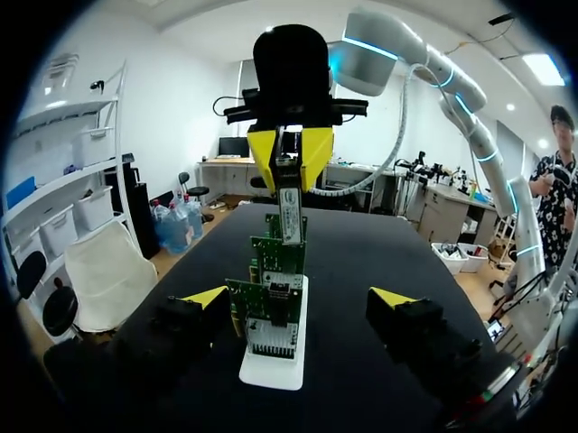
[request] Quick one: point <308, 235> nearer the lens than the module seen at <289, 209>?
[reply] No.
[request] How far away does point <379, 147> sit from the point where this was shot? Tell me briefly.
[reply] Point <379, 147> appears at a camera distance of 264.3 centimetres.
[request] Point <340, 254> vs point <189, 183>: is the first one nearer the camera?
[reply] Yes.
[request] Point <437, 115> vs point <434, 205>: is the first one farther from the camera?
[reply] Yes.
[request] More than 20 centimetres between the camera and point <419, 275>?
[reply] Yes.
